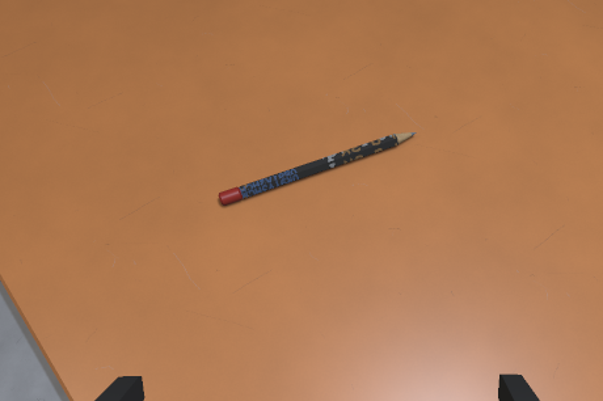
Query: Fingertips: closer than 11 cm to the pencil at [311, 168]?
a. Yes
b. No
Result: b. No
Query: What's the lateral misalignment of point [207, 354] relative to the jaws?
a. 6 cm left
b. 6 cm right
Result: a. 6 cm left
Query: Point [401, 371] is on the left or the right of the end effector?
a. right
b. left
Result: a. right
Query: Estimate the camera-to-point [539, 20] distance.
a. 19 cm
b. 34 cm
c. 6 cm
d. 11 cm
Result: b. 34 cm
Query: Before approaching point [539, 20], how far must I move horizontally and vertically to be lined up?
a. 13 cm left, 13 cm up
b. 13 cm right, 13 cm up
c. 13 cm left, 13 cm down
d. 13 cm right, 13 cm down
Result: b. 13 cm right, 13 cm up
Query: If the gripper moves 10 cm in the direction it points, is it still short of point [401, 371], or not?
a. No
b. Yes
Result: a. No
